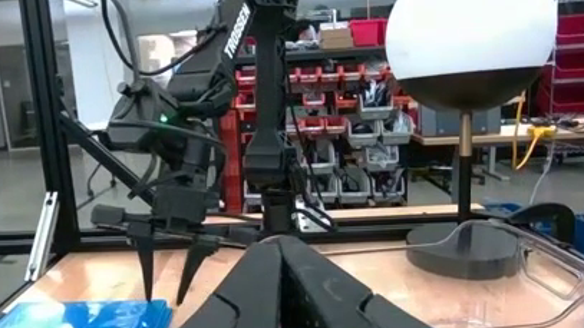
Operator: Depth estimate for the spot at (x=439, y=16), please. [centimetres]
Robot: 61.7 centimeters
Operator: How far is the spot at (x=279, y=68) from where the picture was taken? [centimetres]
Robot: 71.2 centimeters
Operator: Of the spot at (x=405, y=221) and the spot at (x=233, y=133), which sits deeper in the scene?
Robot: The spot at (x=233, y=133)
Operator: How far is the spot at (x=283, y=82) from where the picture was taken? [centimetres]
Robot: 72.4 centimeters
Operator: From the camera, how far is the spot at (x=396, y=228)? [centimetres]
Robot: 75.7 centimeters
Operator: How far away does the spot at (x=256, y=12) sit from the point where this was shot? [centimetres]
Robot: 69.6 centimeters
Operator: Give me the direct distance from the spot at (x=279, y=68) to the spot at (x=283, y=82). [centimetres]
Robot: 2.4 centimeters
